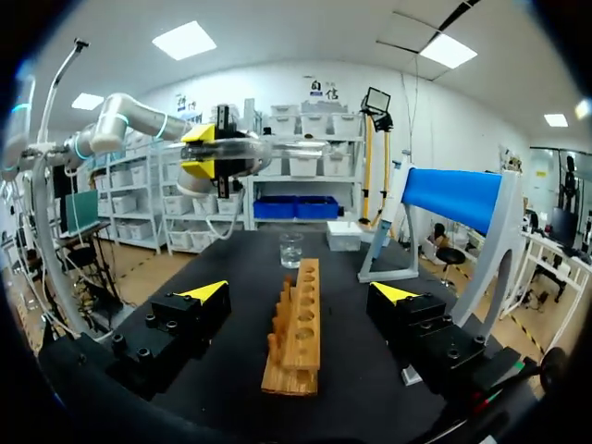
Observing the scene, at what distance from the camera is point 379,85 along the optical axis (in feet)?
6.825

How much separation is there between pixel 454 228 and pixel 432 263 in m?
0.854

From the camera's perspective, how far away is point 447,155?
7.393 ft

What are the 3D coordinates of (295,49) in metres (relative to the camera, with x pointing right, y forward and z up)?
(-0.058, 1.786, 2.103)

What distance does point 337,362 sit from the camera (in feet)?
0.719

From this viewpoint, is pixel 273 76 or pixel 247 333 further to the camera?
pixel 273 76

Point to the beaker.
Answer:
(291, 249)

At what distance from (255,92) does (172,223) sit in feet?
6.768

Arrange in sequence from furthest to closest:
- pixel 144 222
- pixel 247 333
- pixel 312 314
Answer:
pixel 144 222
pixel 247 333
pixel 312 314

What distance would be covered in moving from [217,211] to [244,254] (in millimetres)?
1763

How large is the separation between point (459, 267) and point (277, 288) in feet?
8.101

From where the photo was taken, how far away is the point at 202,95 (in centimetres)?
217.6

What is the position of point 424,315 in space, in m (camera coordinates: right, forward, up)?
(0.053, 0.063, -0.042)

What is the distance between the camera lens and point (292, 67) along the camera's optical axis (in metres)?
2.077

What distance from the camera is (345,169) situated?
1.878m

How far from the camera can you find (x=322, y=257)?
580mm

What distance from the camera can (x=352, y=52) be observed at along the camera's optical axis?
1762mm

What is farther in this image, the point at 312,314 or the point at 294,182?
the point at 294,182
